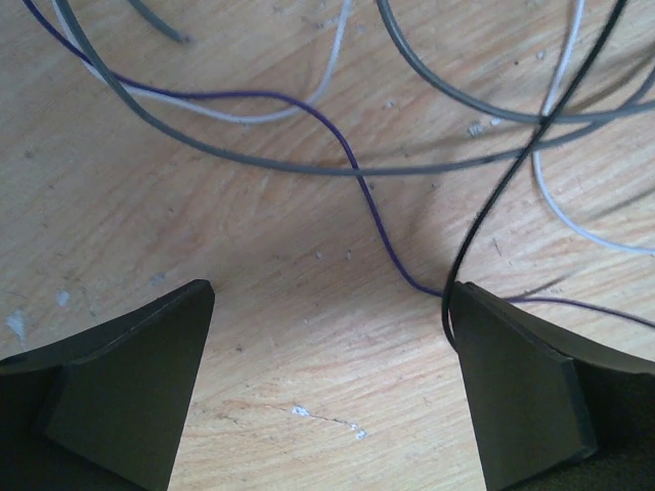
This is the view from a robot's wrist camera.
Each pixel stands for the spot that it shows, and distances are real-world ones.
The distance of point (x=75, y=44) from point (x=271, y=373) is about 140 mm.
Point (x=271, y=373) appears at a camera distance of 169 mm.
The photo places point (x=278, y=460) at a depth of 185 mm.
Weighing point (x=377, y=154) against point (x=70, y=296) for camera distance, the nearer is point (x=377, y=154).
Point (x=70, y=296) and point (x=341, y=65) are 138 mm apart.
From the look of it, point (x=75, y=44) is 130 mm from the camera.
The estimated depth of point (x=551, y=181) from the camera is 140 mm.
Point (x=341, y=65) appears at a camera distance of 130 mm.
